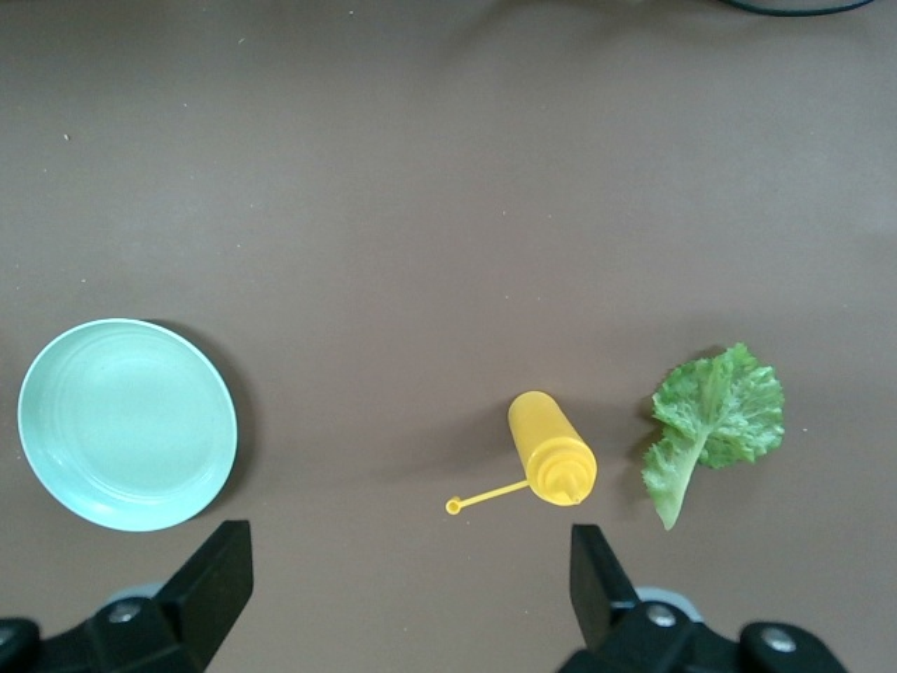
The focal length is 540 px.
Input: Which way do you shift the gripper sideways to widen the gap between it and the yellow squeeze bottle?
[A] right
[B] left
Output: [B]
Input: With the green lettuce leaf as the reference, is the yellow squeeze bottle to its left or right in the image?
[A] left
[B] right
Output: [A]
